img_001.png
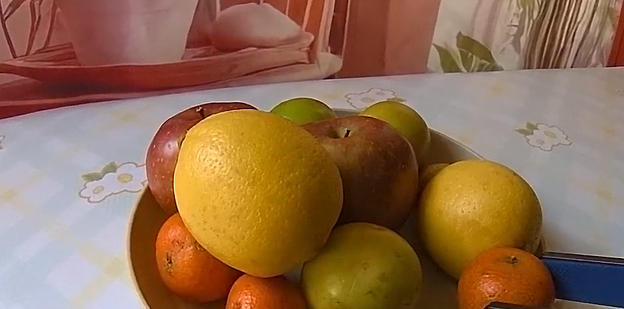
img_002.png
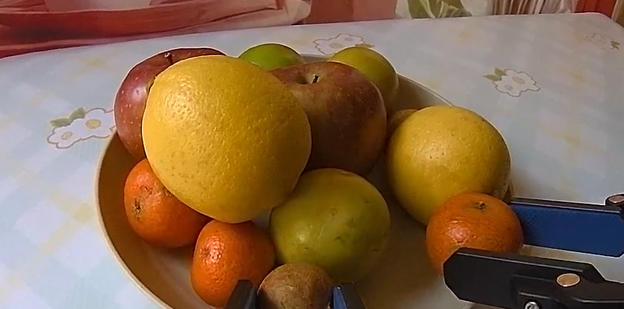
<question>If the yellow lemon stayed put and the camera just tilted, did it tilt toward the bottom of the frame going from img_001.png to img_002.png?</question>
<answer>yes</answer>
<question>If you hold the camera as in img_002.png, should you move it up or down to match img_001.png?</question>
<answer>up</answer>
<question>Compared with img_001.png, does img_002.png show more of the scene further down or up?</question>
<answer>down</answer>
